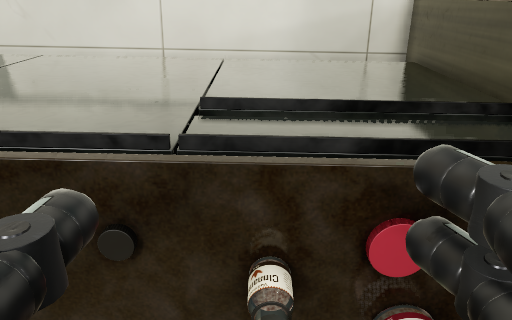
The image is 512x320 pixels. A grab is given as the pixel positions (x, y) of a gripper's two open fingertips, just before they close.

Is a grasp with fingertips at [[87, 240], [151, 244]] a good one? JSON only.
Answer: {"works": true}

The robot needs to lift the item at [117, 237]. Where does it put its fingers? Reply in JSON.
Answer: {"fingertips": [[92, 227], [144, 252]]}

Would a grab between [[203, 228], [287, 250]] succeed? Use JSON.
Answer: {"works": false, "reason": "misses"}

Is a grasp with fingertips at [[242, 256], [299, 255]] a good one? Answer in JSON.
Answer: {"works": false, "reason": "slips"}

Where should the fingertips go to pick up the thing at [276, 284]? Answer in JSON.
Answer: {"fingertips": [[242, 273], [298, 274]]}

